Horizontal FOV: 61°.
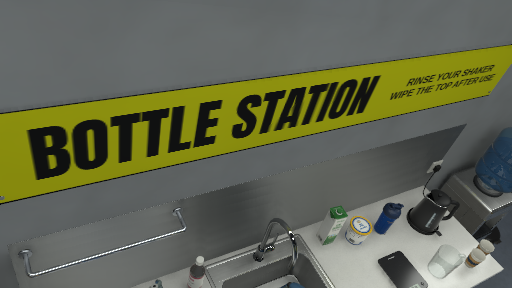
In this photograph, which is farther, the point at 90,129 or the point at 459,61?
the point at 459,61

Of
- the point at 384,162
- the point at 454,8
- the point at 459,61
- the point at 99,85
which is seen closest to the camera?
the point at 99,85

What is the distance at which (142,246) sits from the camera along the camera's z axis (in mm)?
1630

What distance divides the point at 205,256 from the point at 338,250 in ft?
2.245

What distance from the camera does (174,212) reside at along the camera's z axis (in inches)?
61.41

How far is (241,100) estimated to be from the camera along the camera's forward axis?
1.332 m

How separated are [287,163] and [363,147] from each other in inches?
16.77

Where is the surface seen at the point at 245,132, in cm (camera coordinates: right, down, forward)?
(-3.5, -3.9, 145.0)

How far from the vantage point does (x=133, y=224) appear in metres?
1.508

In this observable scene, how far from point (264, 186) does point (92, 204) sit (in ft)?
2.254

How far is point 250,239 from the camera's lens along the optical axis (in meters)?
2.028

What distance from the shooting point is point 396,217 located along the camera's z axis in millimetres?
2188

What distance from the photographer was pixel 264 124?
147.0cm

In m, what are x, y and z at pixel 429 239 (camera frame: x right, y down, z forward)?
(0.947, 0.521, 2.351)

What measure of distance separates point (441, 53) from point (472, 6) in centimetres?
20.2

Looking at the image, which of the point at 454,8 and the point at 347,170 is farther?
the point at 347,170

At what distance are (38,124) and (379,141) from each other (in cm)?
144.3

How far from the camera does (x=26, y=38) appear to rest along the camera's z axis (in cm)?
89.5

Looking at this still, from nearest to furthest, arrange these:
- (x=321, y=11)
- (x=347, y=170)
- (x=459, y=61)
(x=321, y=11) < (x=459, y=61) < (x=347, y=170)

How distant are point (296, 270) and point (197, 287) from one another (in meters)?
0.590

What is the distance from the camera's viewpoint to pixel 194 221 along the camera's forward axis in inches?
66.35

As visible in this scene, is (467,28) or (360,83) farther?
(467,28)

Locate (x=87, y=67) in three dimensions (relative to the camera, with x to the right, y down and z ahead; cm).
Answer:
(-39.4, -17.9, 100.8)
